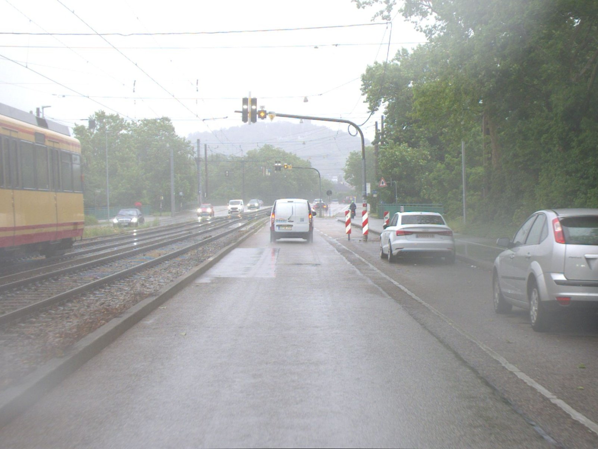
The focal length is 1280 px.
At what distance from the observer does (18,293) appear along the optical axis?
72.3ft

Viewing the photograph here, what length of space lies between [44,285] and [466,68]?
29.2m

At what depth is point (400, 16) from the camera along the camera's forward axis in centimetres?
5889

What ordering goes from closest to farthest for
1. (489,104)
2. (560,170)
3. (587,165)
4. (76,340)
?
1. (76,340)
2. (587,165)
3. (560,170)
4. (489,104)

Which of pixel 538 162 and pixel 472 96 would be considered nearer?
pixel 538 162

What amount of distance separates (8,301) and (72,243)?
15638 millimetres

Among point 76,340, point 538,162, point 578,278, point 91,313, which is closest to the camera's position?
point 76,340

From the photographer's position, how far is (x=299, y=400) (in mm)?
10105

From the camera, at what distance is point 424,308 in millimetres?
18980

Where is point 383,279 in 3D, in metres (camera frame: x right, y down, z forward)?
(1.73, 1.12, 26.31)

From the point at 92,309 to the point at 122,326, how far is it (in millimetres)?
3722

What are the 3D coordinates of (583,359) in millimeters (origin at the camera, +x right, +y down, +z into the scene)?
(2843, 1341, 12780)

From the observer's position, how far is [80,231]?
35303 mm

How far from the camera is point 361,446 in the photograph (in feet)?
26.8

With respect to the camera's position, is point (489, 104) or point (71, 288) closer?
point (71, 288)

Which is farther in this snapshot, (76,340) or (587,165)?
(587,165)

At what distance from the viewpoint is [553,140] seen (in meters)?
42.4

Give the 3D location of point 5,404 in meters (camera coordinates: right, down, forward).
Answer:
(-2.04, 1.24, 8.92)

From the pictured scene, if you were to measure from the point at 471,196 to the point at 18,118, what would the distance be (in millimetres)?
47194

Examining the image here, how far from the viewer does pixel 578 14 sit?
40658 mm

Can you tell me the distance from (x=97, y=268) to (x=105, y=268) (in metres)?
0.49

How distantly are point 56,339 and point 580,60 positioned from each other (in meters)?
32.1

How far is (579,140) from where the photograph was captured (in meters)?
41.9
